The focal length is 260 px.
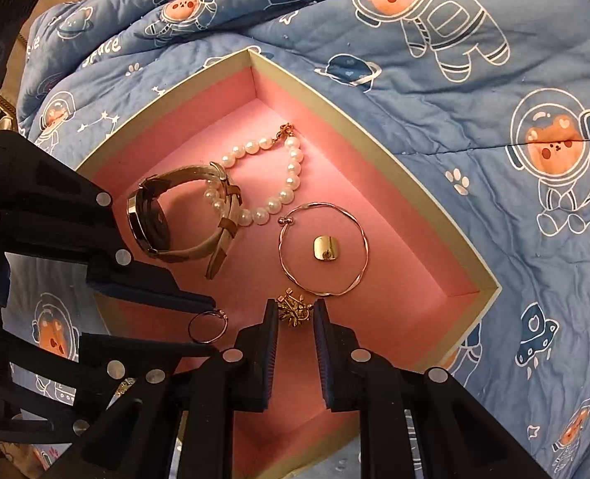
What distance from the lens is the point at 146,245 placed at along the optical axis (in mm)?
114

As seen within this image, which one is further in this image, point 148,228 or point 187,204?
point 187,204

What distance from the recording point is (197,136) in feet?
0.55

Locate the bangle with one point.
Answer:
(280, 246)

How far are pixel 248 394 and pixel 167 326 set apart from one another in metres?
0.09

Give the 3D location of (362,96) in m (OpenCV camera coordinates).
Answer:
(0.052, -0.110, 0.170)

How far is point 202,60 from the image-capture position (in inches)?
7.26

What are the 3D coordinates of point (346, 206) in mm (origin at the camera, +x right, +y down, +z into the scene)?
(31, -19, 148)

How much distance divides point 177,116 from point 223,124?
0.04 metres

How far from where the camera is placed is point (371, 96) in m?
0.17

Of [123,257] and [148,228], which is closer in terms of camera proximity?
[123,257]

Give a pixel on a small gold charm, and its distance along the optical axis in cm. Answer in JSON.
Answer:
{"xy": [294, 312], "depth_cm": 12.9}

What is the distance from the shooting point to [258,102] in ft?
0.57

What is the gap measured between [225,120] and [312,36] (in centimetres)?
10.5

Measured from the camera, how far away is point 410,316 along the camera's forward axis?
0.425ft

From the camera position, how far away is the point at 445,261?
113 mm

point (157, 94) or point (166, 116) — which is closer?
point (166, 116)

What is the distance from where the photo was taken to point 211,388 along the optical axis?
0.207ft

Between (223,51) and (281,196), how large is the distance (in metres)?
0.17
